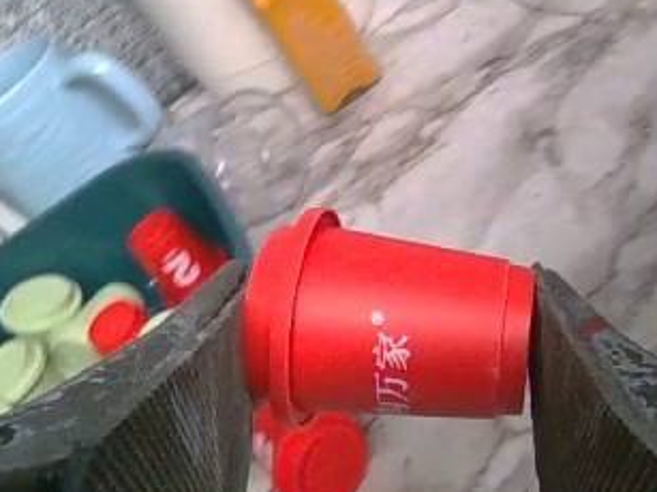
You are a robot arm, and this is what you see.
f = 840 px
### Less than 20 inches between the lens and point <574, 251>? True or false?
true

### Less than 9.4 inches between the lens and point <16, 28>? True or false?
false

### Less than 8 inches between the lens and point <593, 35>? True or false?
false

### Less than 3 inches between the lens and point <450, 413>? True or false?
false

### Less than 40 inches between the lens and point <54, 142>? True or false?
true

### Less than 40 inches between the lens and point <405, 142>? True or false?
true

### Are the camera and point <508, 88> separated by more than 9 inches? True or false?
true

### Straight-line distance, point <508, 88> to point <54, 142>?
10.3 inches

